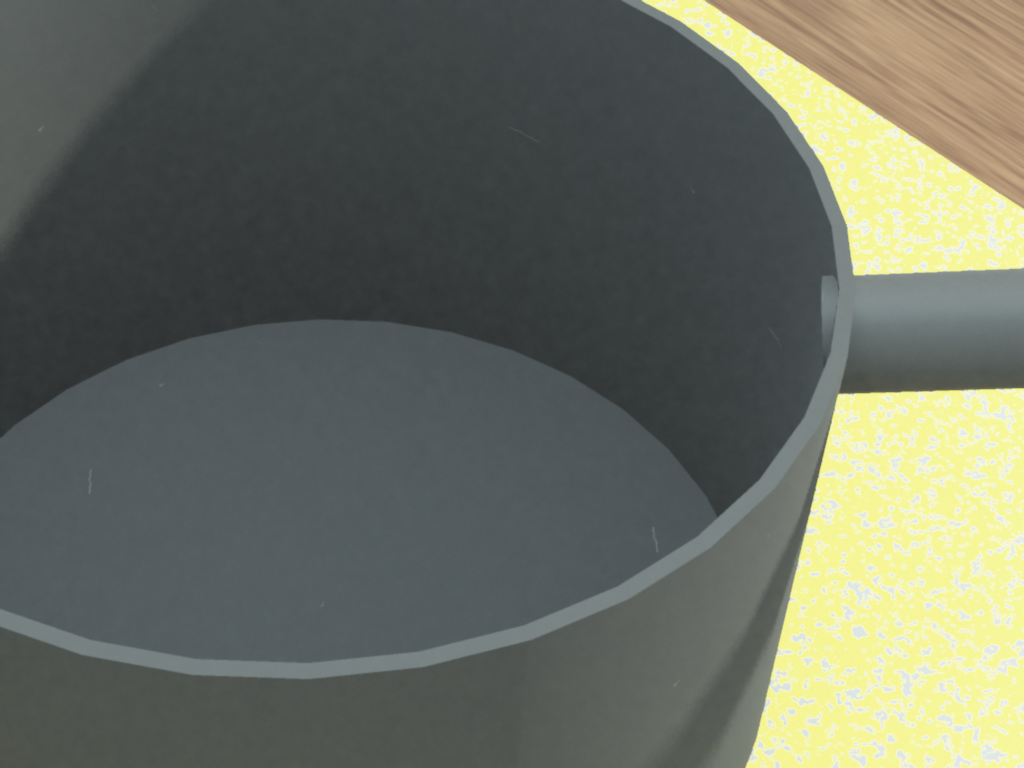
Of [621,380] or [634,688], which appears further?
[621,380]

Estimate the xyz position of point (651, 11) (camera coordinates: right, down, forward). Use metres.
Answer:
(0.029, -0.077, 0.454)

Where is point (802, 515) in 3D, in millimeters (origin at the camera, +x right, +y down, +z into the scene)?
(52, 24, 398)

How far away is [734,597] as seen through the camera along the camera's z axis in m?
0.376

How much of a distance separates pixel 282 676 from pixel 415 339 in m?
0.218

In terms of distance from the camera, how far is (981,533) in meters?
0.510

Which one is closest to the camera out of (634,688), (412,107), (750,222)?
(634,688)

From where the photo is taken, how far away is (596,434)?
0.523 meters

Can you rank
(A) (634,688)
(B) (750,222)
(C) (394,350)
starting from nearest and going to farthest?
(A) (634,688), (B) (750,222), (C) (394,350)

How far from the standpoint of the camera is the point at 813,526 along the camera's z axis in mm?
510

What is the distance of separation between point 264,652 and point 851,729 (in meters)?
0.127

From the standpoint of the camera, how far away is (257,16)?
483mm

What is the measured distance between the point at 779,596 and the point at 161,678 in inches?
4.93

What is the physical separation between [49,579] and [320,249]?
104 millimetres

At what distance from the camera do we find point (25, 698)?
1.150 ft

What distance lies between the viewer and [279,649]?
18.70 inches

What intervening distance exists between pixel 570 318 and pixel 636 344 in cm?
2.0

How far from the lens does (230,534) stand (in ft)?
1.631

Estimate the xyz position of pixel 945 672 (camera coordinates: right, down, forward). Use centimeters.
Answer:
(9.5, 6.3, 48.2)

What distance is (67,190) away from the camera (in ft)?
1.612

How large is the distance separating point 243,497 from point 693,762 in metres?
0.142

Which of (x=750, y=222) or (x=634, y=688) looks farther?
(x=750, y=222)
